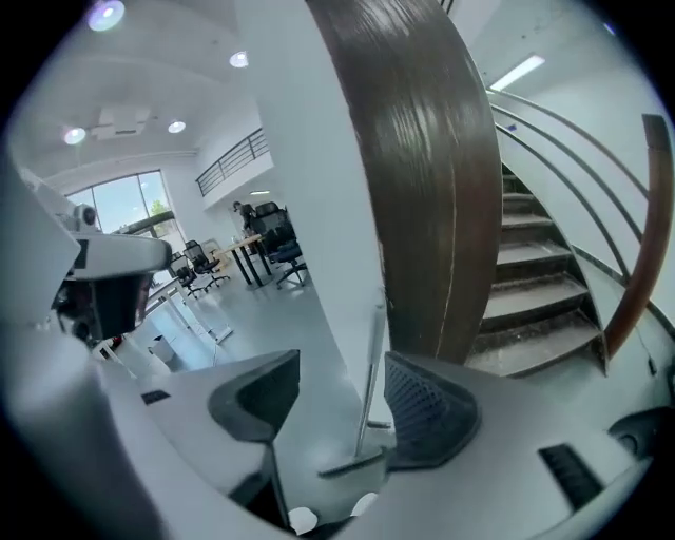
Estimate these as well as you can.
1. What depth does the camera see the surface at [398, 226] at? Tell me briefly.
Close to 153 millimeters.
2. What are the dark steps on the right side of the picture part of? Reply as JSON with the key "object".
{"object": "staircase"}
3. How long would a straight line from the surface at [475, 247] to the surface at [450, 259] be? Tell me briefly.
About 31 millimeters apart.
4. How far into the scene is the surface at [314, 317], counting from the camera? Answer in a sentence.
I'd estimate 1411 millimeters.
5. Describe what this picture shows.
A fisheye view past a gripper's jaws shows a bright white indoor space with a curved dark staircase on one side and desks and office chairs on the other.
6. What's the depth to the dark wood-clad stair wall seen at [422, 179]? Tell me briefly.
126 millimeters, roughly.
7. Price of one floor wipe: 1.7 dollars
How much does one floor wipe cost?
One floor wipe costs 1.7 dollars.
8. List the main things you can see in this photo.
Staircase, railings, office chairs, tables, windows, ceiling lights, gripper jaws
